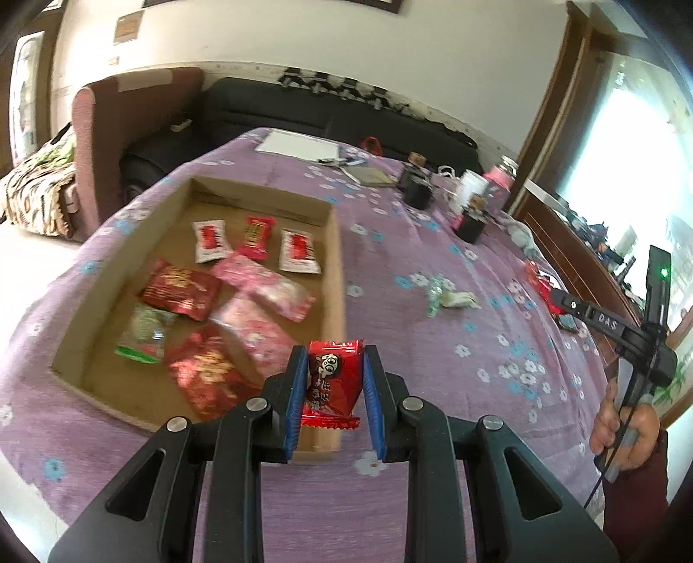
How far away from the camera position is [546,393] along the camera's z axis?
252 mm

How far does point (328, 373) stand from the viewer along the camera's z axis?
103mm

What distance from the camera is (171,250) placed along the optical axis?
252mm

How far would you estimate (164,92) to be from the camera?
3.141ft

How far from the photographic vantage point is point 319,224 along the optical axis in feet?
1.172

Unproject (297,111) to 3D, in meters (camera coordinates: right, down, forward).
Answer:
(-0.212, -1.000, 1.310)

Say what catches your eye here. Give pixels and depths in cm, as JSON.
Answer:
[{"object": "white paper", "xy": [298, 145], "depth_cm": 60.3}, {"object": "cardboard box", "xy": [335, 269], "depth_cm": 26.2}, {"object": "green-and-white wrapper", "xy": [446, 297], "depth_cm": 32.3}]

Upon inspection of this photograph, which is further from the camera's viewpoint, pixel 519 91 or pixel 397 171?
pixel 519 91

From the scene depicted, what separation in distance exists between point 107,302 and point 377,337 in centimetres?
25.7

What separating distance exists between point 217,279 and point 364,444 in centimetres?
19.0

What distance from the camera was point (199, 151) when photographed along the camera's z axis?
122.3cm

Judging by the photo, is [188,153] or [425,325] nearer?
[425,325]

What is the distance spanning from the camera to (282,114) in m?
1.309

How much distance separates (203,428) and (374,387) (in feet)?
0.184

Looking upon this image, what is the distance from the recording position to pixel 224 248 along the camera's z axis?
0.263 m

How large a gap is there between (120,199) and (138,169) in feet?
0.739

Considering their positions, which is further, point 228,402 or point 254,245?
point 254,245

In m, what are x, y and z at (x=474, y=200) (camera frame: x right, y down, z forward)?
(0.276, -0.165, 0.454)
